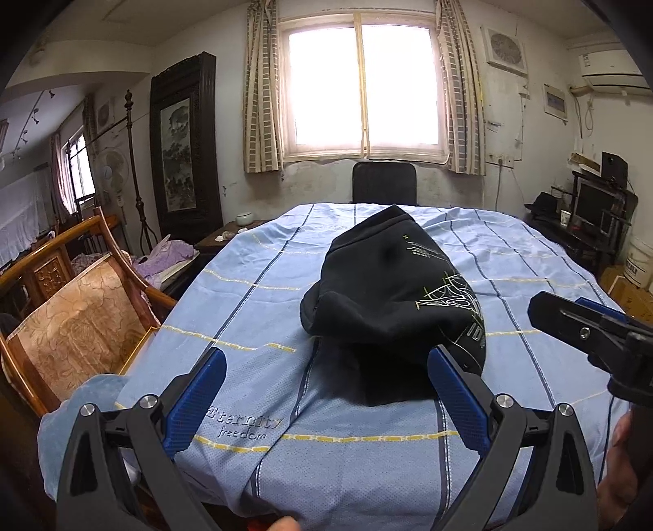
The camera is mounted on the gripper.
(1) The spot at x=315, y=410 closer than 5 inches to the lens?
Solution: No.
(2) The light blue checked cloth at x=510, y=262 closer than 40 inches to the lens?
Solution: Yes.
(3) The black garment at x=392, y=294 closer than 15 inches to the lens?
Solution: Yes.
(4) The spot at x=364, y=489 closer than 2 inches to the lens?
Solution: No.
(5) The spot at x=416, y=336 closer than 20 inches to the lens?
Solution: Yes.
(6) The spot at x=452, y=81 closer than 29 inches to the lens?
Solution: No.
